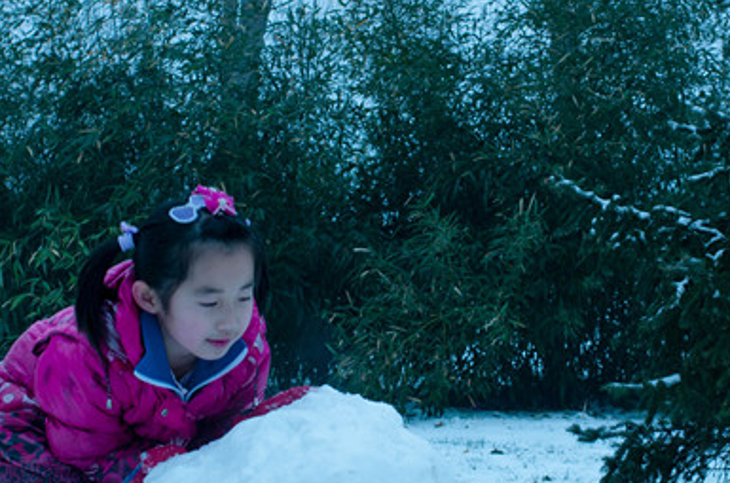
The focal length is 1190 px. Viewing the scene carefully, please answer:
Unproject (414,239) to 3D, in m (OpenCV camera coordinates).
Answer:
(0.27, -0.01, 6.55)

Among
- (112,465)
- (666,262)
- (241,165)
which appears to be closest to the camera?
(112,465)

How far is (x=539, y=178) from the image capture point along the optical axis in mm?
6537

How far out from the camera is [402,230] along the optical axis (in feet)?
22.7

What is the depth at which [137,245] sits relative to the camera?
2.46 metres

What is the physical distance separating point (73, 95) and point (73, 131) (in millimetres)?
258

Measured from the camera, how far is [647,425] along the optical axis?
3.88m

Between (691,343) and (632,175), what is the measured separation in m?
2.89

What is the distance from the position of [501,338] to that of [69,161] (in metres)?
2.51

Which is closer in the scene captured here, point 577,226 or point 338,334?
point 577,226

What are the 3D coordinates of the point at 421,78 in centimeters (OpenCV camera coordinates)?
(32, -91, 671)

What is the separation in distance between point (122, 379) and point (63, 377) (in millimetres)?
116

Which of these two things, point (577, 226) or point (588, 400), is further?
point (588, 400)

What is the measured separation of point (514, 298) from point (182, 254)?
13.8 ft

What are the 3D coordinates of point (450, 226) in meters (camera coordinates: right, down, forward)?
(0.46, -0.08, 6.45)

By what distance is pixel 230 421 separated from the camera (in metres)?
2.54

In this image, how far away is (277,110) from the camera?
6.56 m

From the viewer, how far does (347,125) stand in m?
6.99

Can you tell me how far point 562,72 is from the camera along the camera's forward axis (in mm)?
6661

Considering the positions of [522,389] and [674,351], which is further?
[522,389]

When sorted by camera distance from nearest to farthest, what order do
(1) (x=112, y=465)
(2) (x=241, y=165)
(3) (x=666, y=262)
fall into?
1. (1) (x=112, y=465)
2. (3) (x=666, y=262)
3. (2) (x=241, y=165)

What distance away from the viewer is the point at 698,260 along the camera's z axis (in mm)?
3657

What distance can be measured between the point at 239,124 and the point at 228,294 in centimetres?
427
